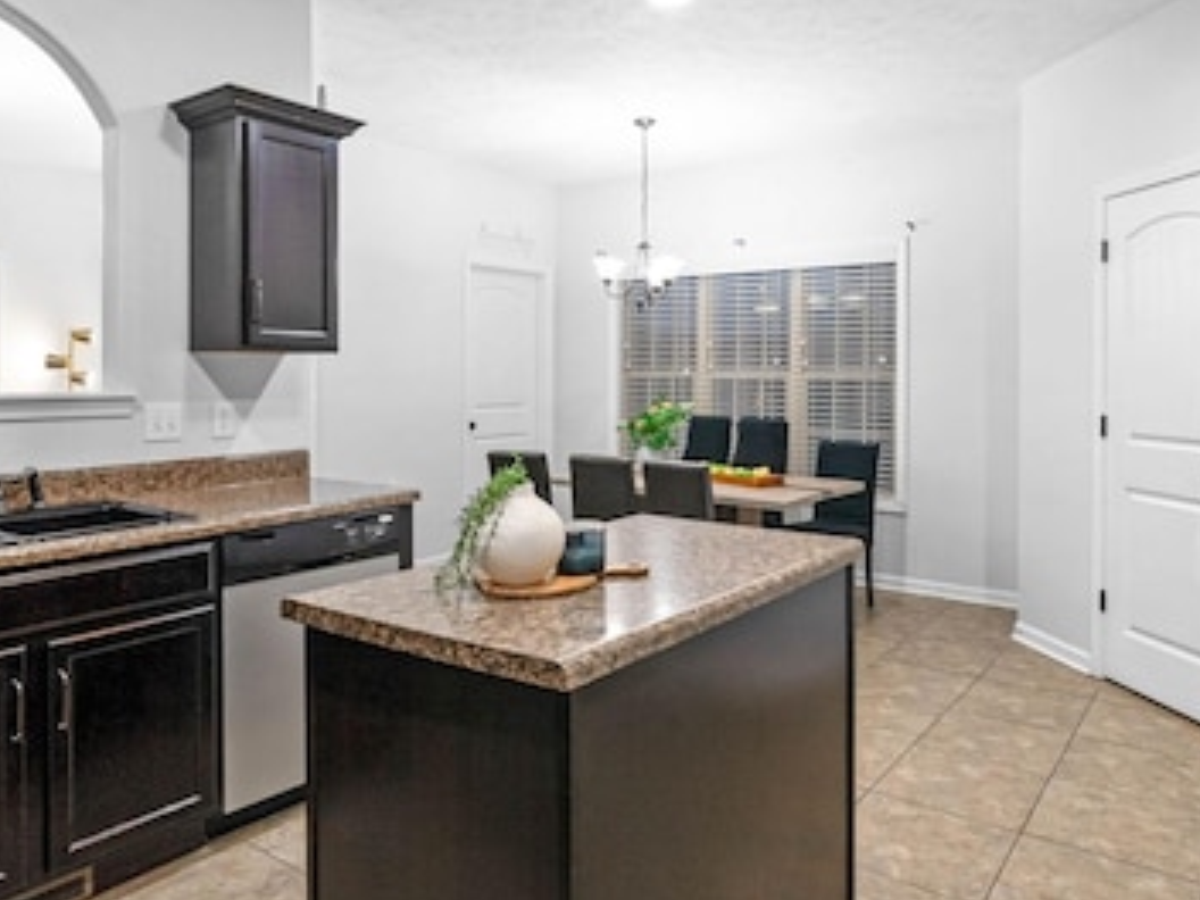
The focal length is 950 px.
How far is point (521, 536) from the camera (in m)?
1.665
